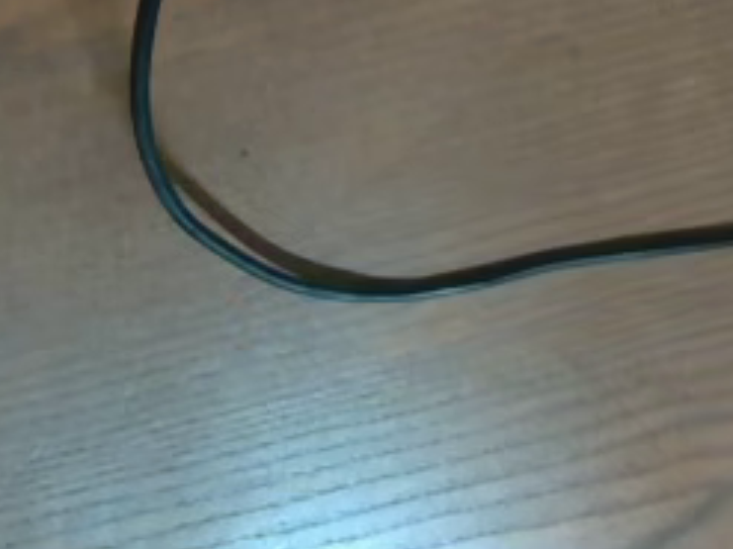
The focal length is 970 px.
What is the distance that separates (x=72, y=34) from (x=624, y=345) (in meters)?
0.18

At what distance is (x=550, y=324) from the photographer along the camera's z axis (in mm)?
293

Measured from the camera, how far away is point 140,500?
270 millimetres

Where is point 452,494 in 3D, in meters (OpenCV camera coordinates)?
(0.026, 0.067, 0.291)

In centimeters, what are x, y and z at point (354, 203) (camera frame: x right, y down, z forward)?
(-0.4, -2.0, 27.6)

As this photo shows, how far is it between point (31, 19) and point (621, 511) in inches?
8.91

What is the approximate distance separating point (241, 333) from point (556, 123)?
110 millimetres

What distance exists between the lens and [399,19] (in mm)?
274

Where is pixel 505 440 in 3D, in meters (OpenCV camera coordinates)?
(0.042, 0.051, 0.293)

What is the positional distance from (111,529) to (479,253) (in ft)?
0.43

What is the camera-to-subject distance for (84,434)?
264mm

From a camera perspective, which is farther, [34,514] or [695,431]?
[695,431]

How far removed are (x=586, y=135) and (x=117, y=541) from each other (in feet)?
0.59

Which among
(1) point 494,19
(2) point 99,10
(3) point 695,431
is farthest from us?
(3) point 695,431

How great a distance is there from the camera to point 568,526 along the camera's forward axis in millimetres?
301

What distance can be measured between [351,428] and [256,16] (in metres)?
0.12

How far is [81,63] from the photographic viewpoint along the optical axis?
0.26m

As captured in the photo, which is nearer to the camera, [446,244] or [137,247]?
[137,247]

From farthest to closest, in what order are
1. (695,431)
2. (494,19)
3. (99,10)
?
(695,431) → (494,19) → (99,10)

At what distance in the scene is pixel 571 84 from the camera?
0.942ft

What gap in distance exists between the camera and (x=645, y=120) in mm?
294

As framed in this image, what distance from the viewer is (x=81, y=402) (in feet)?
0.86
